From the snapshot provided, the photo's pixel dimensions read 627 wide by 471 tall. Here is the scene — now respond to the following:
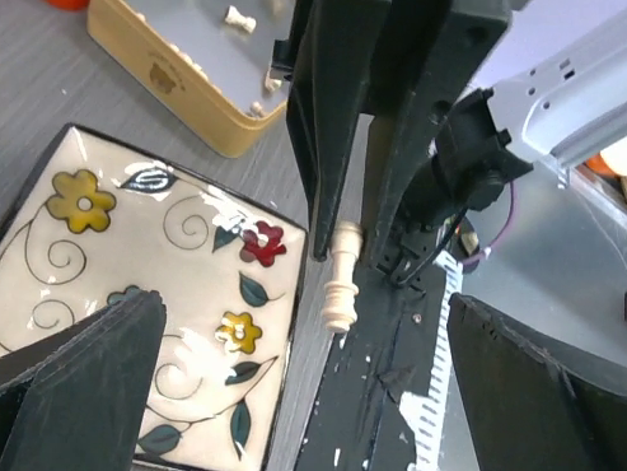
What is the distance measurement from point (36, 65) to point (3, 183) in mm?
112

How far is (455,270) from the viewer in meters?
0.55

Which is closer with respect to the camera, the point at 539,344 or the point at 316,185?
the point at 539,344

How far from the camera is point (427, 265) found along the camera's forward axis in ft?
1.69

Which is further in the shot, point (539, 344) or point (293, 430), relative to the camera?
point (293, 430)

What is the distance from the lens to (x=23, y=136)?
0.36m

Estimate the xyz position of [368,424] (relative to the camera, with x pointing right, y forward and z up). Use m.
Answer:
(0.045, 0.408, -0.155)

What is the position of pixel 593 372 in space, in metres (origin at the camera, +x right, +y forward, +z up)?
(0.048, 0.085, -0.024)

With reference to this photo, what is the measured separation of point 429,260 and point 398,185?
321 mm

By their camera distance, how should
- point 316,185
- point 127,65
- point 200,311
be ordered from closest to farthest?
point 316,185
point 200,311
point 127,65

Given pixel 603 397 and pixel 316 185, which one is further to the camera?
pixel 316 185

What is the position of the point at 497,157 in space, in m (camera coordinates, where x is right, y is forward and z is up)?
(0.158, 0.428, 0.067)

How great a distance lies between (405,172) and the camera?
0.21 meters

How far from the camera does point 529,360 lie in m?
0.09

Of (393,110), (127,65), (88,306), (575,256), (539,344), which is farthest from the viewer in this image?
(575,256)

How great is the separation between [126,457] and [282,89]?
1.495 ft

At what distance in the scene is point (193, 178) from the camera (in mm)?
399

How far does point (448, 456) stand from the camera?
434 millimetres

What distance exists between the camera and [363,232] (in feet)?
0.74

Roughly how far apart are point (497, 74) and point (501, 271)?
325 mm

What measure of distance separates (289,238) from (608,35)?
0.29 m

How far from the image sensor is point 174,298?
14.16 inches

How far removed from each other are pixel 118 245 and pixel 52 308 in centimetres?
6.3
